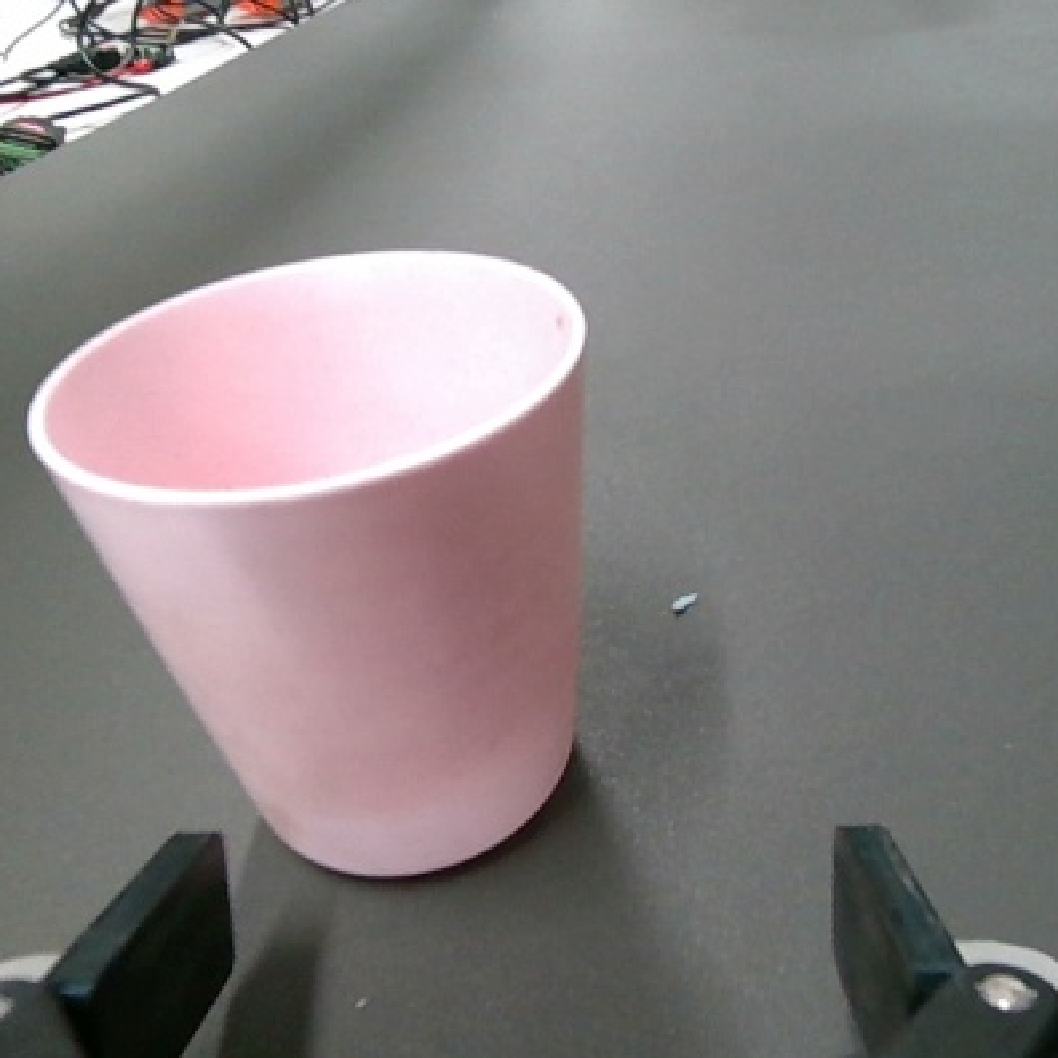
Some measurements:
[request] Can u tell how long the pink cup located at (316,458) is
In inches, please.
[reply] approximately 3.8 in
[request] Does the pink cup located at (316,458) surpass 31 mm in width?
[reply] yep
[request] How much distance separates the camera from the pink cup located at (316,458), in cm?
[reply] approximately 18.5 cm
